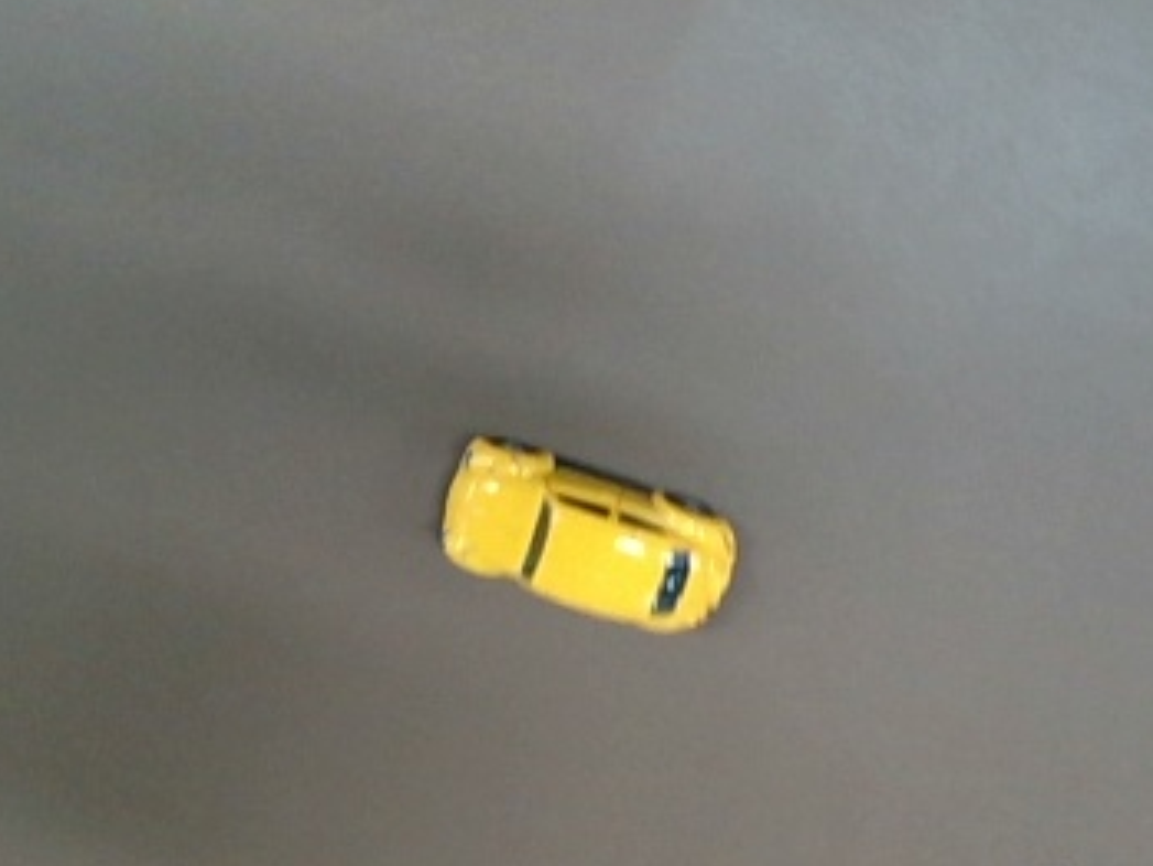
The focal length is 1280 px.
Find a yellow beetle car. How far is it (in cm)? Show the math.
Position in the image: (609, 547)
Opposite edges: (447, 493), (727, 585)
Apparent span = sqrt((727 - 447)**2 + (585 - 493)**2) = 295 px
Real span ~ 10.5 cm
Depth = focal length * real span / apparent span = 1280 * 10.5 / 295 = 45.6 cm
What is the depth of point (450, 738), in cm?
49.9
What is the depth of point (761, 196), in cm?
44.7
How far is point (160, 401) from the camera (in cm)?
47.1
